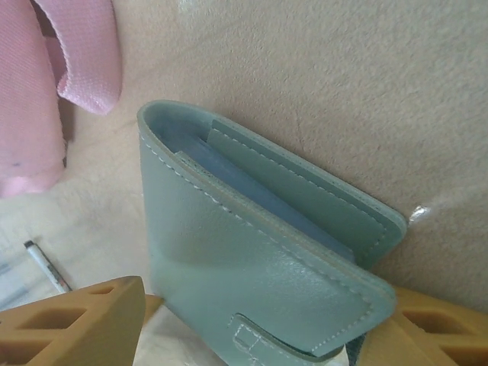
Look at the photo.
<question>I need the approach-axis distance from the fingertips to the pen @ (33, 248). In mm, please.</question>
<answer>210 mm</answer>
<question>How far is the pen @ (33, 248) displaced sideways from the gripper fingers? In mm, please.</question>
<answer>Left by 253 mm</answer>
